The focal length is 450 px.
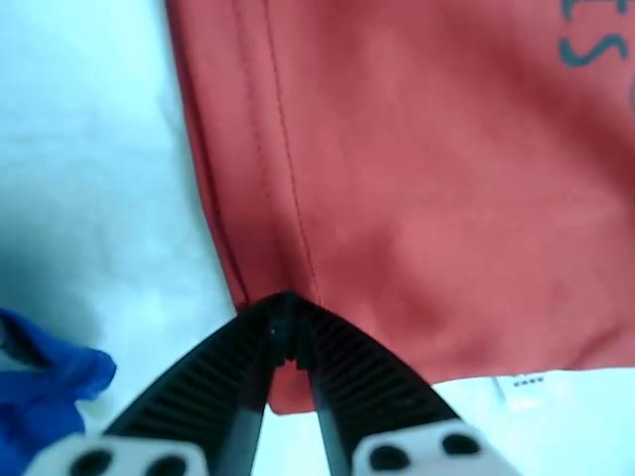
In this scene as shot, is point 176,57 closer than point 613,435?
Yes

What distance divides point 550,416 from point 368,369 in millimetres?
85

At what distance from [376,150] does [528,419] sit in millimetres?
99

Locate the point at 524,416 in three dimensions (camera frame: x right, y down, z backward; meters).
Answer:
(0.066, 0.057, -0.143)

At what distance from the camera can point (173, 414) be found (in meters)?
0.083

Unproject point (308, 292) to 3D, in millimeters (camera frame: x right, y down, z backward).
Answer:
(-3, 15, -127)

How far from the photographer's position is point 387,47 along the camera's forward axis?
0.372ft

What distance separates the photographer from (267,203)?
11.8 centimetres

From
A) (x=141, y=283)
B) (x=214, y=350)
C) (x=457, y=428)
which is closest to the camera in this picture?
(x=457, y=428)

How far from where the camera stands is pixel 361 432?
0.079 m

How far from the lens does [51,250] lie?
4.66 inches

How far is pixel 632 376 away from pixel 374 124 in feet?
0.366

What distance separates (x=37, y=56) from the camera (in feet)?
0.332

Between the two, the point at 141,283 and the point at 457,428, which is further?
the point at 141,283

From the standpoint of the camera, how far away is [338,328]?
4.25 inches

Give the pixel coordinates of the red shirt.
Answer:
[417, 199]

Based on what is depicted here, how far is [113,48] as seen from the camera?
3.97 inches

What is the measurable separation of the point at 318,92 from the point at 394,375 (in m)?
0.070
